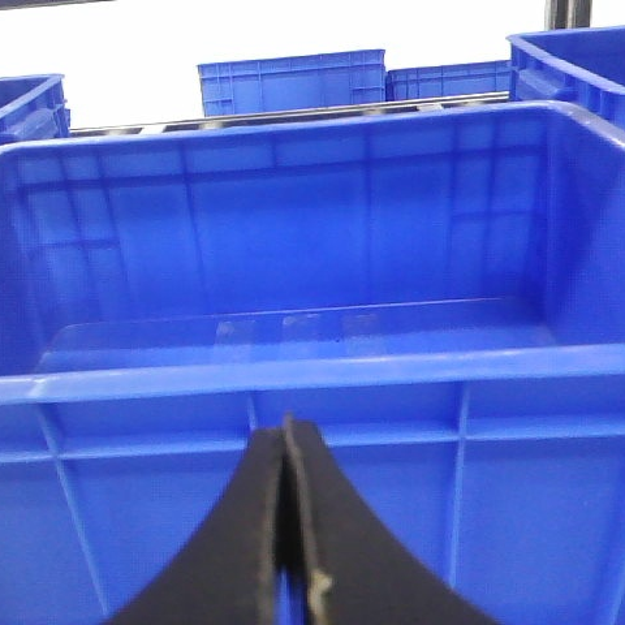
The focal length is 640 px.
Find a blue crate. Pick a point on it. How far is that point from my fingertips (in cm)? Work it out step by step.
Where the fingertips would meet: at (284, 472), depth ≈ 11.7 cm
Blue crate: at (315, 81), depth ≈ 139.1 cm
Ahead = object depth - fingertip depth = 139.1 - 11.7 = 127.4 cm
Right of the fingertips ≈ 7.5 cm
Down from the fingertips ≈ -50.5 cm
Total distance = √(ahead² + right² + down²) = √(127.4² + 7.5² + (-50.5)²) = 137.2 cm
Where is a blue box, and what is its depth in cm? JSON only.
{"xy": [486, 77], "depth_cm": 164.0}
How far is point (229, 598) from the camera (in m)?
0.066
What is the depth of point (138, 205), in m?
0.493
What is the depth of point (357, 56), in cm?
137.2
